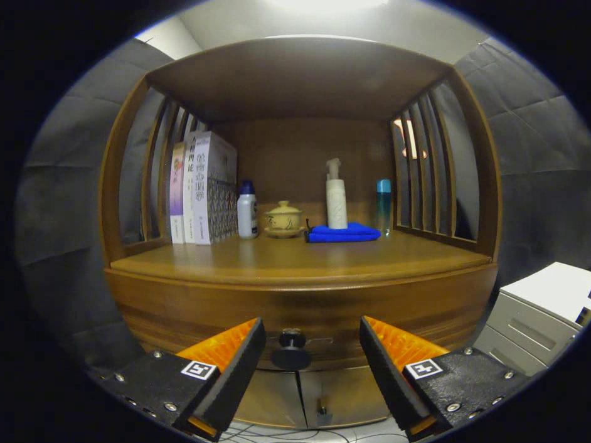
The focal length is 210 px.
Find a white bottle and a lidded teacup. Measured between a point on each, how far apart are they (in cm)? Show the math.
White bottle: pixel (246, 211), depth ≈ 40.1 cm
Lidded teacup: pixel (283, 219), depth ≈ 41.0 cm
Gap across the image ≈ 7.7 cm
Depth gap = 41.0 - 40.1 = 0.9 cm
Distance = sqrt(gap across the image^2 + depth gap^2) = sqrt(7.7^2 + 0.9^2) = 7.8 cm
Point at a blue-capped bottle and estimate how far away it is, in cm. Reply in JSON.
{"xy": [384, 206], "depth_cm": 44.7}
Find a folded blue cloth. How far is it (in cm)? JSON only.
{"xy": [344, 234], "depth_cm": 37.4}
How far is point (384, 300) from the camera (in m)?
0.19
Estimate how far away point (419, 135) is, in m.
0.36
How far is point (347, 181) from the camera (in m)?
0.52
